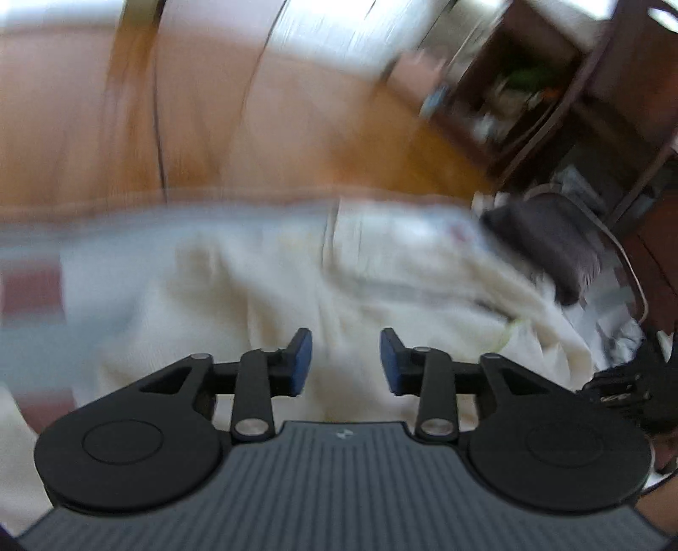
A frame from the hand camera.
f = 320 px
I'd like the distance from the camera to the spot at <434, 358>. It's 97 millimeters away.
I'd like to know the distance between the spot at <434, 358> and the spot at <152, 394>. That's roughly 84 millimeters.
I want to know how far the spot at <170, 409> is from the spot at <114, 87>. Looks like 656 millimeters.
Estimate depth: the spot at <170, 409>. Depth: 63 millimeters.
what is distance of the spot at <152, 394> to the camera 66 millimeters, roughly.
From this vantage point, how far off is the spot at <440, 392>? It's about 77 millimeters away.
What's the z-distance of the spot at <114, 87> from the camera? 402 millimeters from the camera.
How far off is the spot at <94, 362> from whoever took this picture? Approximately 172 millimeters.
